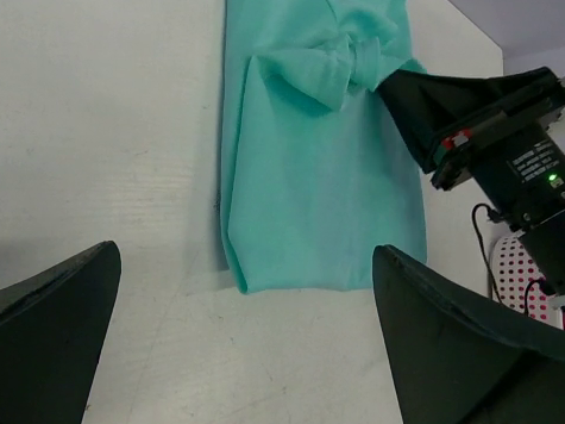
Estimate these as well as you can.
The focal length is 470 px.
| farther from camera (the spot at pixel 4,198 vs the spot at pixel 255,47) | spot at pixel 255,47 |
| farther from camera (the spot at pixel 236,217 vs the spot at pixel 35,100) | spot at pixel 236,217 |
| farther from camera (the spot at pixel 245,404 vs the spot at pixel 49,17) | spot at pixel 245,404 |
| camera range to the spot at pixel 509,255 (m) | 0.636 |
